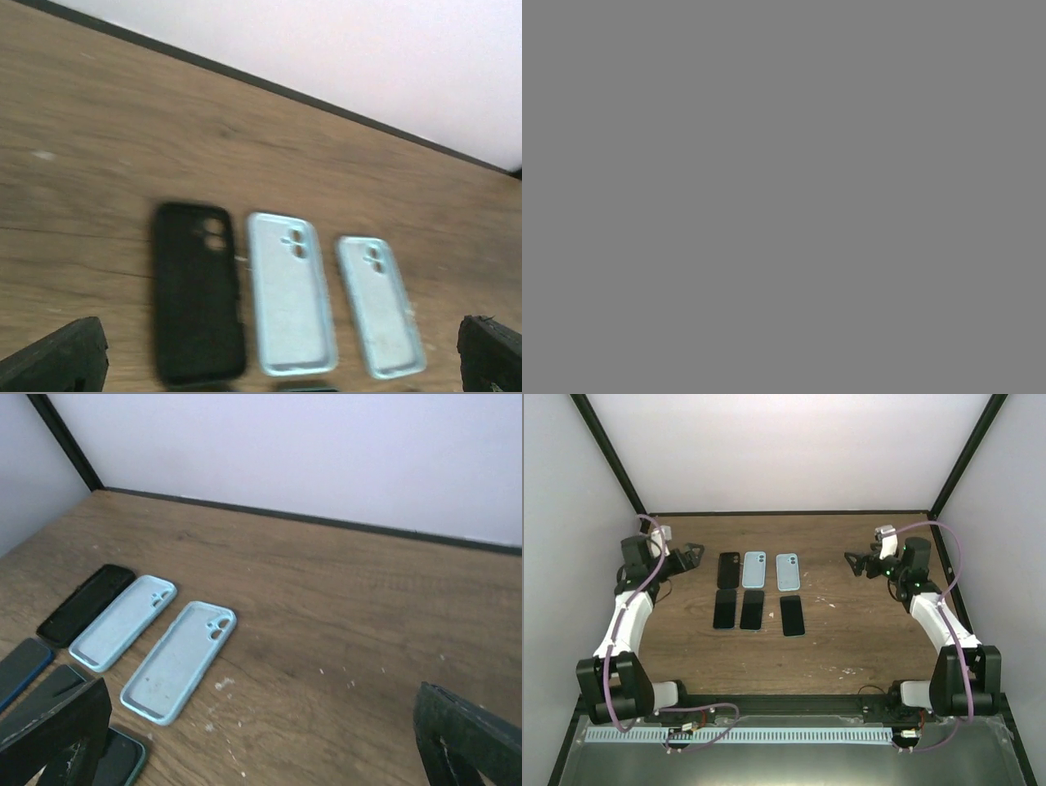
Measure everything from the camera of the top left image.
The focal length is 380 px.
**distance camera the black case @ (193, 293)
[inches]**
12.4 inches

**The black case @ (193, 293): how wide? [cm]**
7.6 centimeters

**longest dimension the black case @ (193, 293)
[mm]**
150 millimeters

